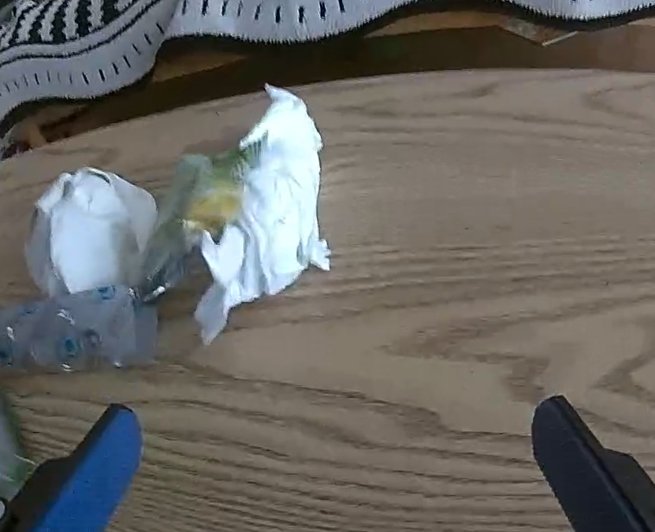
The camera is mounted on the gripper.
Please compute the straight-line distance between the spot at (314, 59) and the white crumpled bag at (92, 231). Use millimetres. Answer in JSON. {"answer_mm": 642}
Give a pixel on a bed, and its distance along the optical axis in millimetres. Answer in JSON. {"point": null, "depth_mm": null}
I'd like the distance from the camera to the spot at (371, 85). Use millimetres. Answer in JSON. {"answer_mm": 293}
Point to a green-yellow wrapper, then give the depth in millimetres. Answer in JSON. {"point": [202, 207], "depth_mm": 166}
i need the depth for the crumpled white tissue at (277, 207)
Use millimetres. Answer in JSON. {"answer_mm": 185}
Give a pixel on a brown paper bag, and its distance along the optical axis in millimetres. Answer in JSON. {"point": null, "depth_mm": null}
